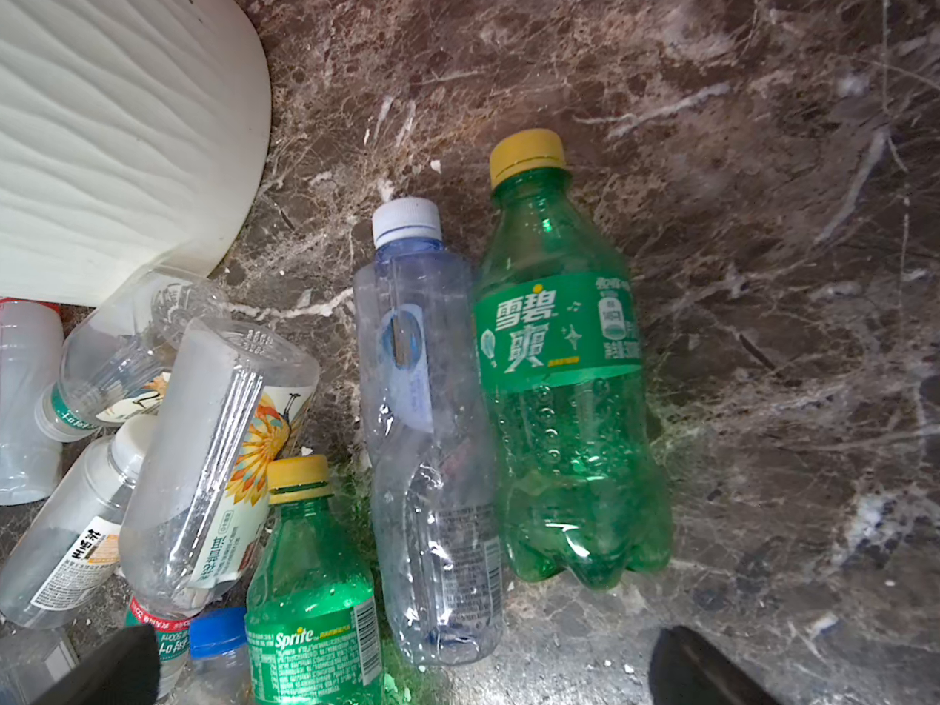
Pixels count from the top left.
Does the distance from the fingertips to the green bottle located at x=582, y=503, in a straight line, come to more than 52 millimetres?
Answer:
yes
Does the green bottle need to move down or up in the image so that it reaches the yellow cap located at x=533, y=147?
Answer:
up
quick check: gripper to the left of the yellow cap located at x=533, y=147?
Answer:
yes
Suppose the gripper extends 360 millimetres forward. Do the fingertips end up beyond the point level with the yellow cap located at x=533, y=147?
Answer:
yes
